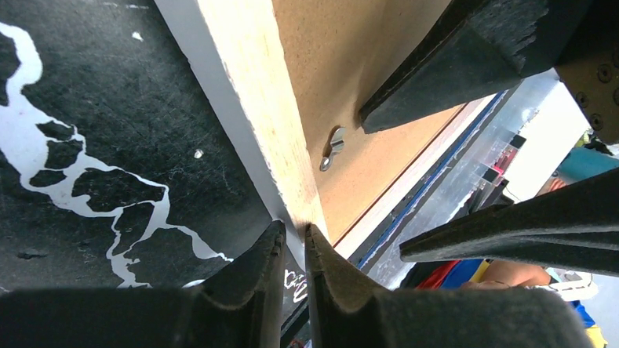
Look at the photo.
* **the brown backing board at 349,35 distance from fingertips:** 0.081 meters
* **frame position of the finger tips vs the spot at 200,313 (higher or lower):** higher
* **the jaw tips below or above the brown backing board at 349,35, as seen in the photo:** below
